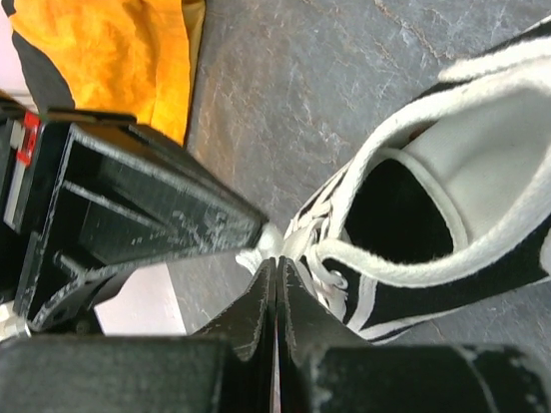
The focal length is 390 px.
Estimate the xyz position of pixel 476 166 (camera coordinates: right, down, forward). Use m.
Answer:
(0.074, -0.015, 0.142)

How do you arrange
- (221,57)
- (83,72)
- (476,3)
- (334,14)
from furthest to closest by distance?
1. (83,72)
2. (221,57)
3. (334,14)
4. (476,3)

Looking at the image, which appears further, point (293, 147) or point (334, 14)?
point (293, 147)

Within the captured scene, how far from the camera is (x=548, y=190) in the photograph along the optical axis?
7.8 cm

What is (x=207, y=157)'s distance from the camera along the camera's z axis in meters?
0.45

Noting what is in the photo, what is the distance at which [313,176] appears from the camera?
0.928 feet

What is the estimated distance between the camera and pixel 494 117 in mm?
130

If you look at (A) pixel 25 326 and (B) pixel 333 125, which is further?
(B) pixel 333 125

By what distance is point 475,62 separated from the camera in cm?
10.4

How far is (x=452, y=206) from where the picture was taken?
15.1 cm

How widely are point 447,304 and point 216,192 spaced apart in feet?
0.30

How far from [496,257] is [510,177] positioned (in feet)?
0.16

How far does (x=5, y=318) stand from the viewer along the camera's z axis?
7.90 inches

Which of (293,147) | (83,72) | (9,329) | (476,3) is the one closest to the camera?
(476,3)

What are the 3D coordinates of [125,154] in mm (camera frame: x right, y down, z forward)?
(-57, -20, 151)

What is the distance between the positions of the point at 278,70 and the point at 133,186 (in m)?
0.18

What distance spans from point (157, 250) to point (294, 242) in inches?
2.23

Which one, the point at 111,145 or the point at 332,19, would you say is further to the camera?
the point at 332,19

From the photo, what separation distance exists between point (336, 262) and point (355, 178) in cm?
3.1

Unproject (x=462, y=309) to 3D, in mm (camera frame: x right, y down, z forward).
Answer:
(94, 52, 191)

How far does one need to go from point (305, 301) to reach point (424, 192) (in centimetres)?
8.5

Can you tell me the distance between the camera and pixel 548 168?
0.07 metres

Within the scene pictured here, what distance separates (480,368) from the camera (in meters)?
0.03
